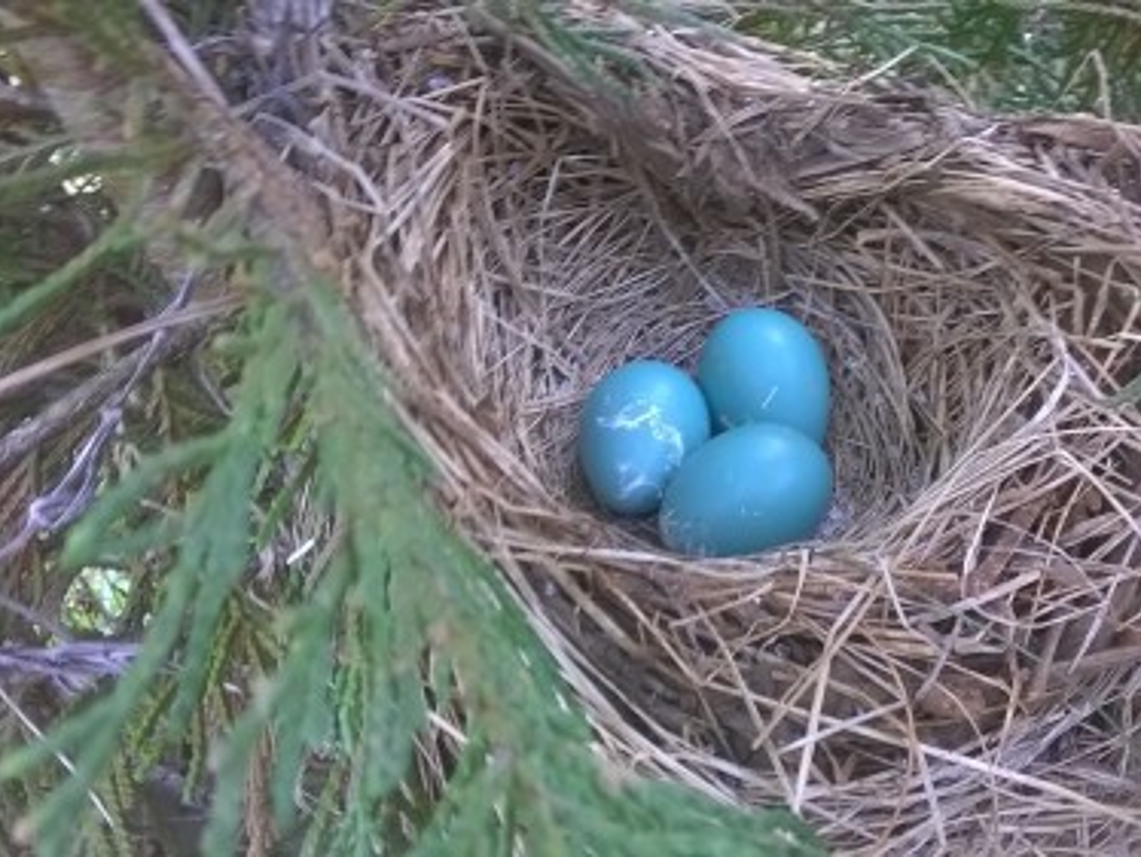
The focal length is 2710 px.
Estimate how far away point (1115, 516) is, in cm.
37.1
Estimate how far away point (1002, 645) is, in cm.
36.1
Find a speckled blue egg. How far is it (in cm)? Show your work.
Position in the image: (748, 492)
Edges: (660, 523), (828, 465)
Apparent span = √((828 - 660)² + (523 - 465)²) = 178 px
Physical span ≈ 2.8 cm
Depth = focal length · physical span / apparent span = 2710 · 2.8 / 178 = 42.6 cm
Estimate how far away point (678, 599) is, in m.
0.364
